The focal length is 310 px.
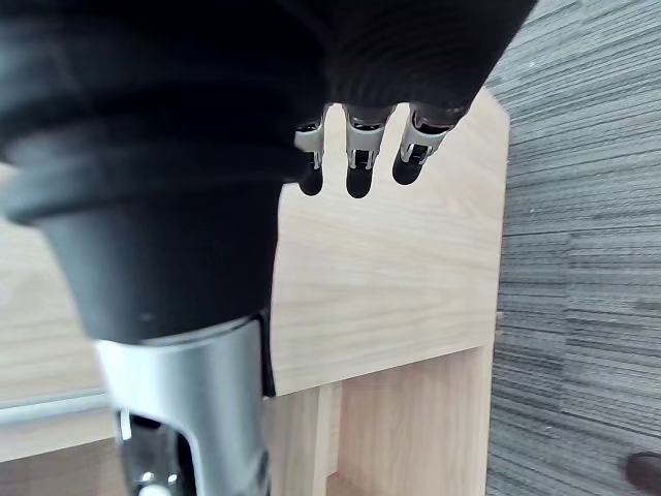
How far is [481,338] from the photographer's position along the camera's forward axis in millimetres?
534

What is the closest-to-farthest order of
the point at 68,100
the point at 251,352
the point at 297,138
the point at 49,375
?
the point at 68,100
the point at 251,352
the point at 297,138
the point at 49,375

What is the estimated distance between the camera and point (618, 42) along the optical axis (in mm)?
543

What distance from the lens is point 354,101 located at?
0.085 m

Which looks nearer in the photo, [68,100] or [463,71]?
[68,100]

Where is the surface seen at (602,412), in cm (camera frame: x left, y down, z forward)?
(-47.4, 25.7, 51.5)

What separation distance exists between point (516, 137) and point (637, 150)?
0.200 metres

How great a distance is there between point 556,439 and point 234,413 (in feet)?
2.381

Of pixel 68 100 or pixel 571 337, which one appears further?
pixel 571 337

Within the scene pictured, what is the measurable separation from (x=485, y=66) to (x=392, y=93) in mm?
22

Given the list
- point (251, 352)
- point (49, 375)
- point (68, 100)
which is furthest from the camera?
point (49, 375)

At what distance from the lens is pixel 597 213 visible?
550 mm

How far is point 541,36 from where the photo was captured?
2.091 ft

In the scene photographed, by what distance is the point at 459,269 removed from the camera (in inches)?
18.39

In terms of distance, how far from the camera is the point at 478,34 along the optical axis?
6.3 cm

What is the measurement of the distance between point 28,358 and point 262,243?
0.566 feet

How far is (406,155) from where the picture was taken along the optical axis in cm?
15.5

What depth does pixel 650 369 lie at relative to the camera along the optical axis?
1.570ft

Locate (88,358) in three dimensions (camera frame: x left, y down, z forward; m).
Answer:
(0.127, 0.054, 0.171)

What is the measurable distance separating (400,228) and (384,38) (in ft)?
1.027

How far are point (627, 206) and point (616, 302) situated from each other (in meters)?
0.164

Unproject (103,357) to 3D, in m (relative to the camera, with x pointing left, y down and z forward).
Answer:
(0.042, 0.019, 0.060)

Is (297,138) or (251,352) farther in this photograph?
(297,138)
